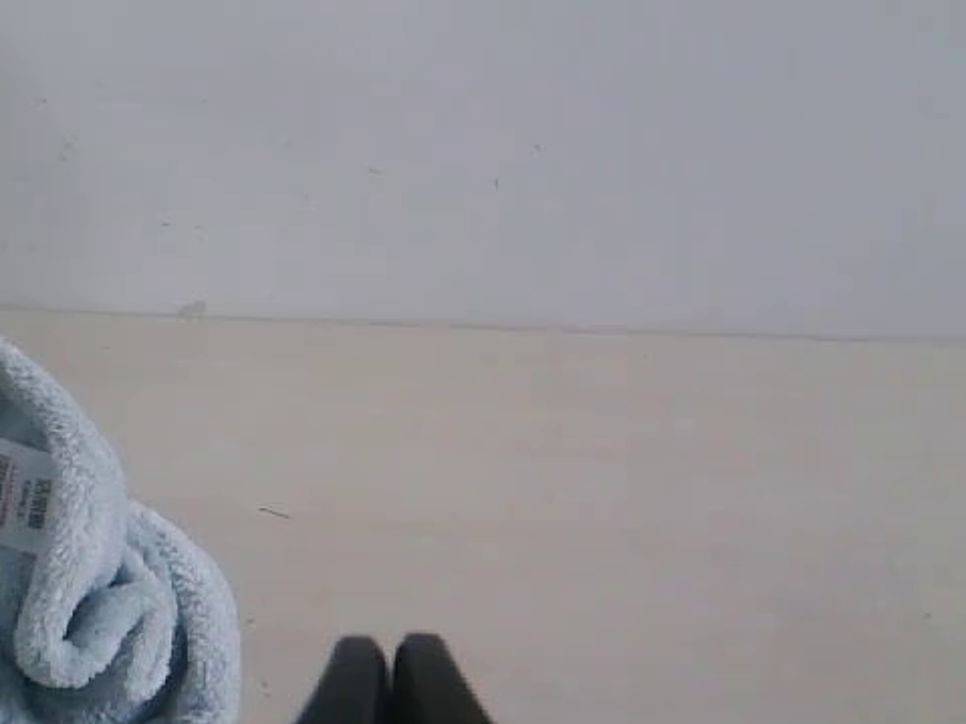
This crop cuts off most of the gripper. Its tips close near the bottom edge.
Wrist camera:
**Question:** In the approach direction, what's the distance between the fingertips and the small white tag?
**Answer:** I'd say 12.5 centimetres.

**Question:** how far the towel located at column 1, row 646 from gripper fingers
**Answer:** Roughly 18.7 centimetres.

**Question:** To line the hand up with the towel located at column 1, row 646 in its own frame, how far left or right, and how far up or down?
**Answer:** The gripper should go 10.6 centimetres to the left and 7.4 centimetres down.

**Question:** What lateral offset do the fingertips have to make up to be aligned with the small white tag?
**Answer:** Looks like 9.5 centimetres to the left.

